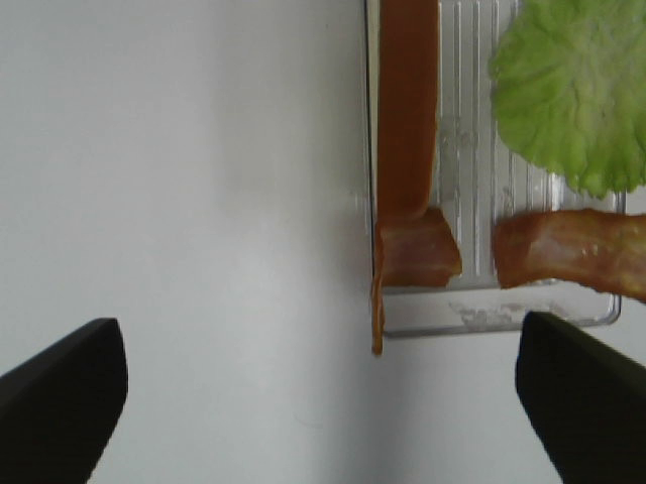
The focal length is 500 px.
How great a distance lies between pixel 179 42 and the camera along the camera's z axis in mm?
288

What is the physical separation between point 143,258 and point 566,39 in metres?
0.271

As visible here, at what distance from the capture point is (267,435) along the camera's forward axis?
0.325m

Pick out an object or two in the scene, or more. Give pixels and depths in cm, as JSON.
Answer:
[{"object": "lettuce", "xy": [575, 91], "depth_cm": 27.2}, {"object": "bacon", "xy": [419, 260], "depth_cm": 30.7}]

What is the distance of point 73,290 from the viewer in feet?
1.007

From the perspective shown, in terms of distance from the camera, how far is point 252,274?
12.20 inches

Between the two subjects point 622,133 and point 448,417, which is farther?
point 448,417

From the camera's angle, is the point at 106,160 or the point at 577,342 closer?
the point at 577,342

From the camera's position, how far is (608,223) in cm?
26.8

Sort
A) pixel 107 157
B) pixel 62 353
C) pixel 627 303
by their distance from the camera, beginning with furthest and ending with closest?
pixel 627 303, pixel 107 157, pixel 62 353

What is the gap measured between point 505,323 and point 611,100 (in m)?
0.128

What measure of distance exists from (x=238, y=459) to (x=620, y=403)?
291 mm

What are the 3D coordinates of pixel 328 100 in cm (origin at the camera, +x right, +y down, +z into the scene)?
(0.4, -7.1, 29.6)

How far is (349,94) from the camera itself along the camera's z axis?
0.296m

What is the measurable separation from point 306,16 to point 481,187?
0.146 m

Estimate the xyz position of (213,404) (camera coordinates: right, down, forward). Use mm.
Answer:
(-69, 119, 321)

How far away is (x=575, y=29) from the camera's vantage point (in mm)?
265

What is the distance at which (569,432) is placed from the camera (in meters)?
0.101
